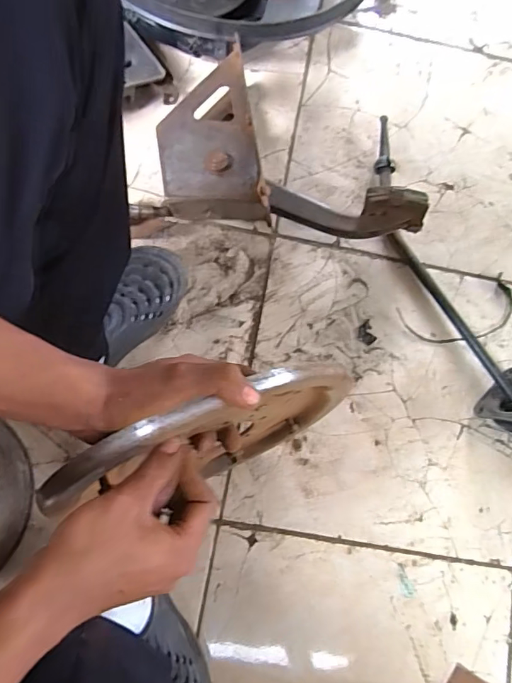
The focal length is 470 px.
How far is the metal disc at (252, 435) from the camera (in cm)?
45.9
